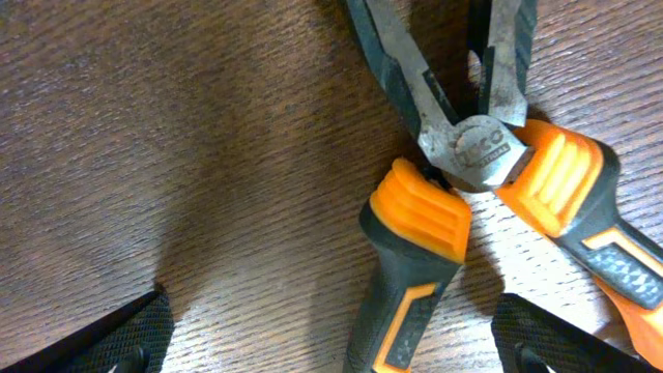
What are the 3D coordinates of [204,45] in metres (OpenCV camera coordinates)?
(-0.026, -0.030, 0.071)

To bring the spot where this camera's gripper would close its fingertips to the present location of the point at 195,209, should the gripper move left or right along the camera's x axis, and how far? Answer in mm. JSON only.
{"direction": "left", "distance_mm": 34}

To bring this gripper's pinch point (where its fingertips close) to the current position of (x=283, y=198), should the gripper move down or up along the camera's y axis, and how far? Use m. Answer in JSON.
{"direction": "up", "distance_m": 0.032}

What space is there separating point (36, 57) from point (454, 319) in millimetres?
125

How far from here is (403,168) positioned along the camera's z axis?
70 millimetres

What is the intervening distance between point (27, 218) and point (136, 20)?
0.060 meters

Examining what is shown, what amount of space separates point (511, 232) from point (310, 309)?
0.197 feet

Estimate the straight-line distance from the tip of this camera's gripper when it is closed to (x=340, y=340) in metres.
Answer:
0.016

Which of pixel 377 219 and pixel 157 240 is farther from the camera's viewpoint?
pixel 157 240

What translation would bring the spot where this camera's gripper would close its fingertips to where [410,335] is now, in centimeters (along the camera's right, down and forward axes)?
(1.9, 0.0, -1.8)

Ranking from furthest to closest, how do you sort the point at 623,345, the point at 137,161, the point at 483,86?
the point at 623,345 → the point at 137,161 → the point at 483,86

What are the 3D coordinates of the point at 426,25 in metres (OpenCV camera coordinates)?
(0.020, -0.033, 0.070)

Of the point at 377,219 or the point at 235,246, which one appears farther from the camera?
the point at 235,246

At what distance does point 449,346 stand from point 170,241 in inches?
3.52

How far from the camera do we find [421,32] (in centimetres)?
7.0

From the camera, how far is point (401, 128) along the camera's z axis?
0.078 m

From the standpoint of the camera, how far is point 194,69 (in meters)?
0.073

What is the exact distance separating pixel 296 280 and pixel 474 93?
0.066 m

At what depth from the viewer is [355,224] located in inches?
3.47

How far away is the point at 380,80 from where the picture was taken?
61 millimetres

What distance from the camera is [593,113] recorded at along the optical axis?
0.077m

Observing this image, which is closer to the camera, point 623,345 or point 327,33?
point 327,33

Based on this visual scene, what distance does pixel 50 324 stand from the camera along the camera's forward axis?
10.1 cm

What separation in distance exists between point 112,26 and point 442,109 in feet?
0.227

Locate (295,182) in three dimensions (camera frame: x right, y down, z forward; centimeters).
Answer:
(-0.8, -0.1, 8.3)

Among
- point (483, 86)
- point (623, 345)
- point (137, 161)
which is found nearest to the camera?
point (483, 86)

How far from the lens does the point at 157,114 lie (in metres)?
0.076
